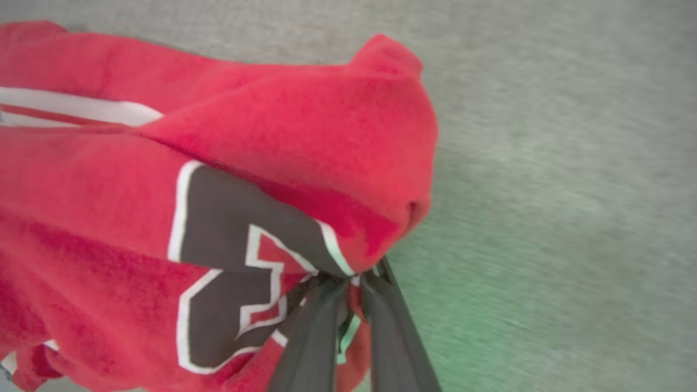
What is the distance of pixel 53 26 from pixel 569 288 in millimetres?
286

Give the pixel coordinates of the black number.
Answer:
[228, 262]

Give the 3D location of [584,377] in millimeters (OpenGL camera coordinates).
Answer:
(96, -75, -103)

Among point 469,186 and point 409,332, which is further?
point 469,186

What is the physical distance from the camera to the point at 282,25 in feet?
0.392

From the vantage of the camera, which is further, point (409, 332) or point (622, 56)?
point (622, 56)

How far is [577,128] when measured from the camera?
0.104 metres

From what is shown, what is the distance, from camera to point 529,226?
105 millimetres

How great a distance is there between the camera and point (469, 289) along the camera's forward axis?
0.108m

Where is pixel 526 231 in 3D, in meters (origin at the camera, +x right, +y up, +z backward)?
(0.072, -0.015, -0.106)

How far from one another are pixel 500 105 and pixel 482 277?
0.230 feet

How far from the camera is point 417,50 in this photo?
0.369 feet

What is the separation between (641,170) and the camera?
0.101m

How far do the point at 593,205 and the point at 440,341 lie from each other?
0.268ft

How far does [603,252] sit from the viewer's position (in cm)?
10.2

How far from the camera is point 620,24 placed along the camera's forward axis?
0.344ft
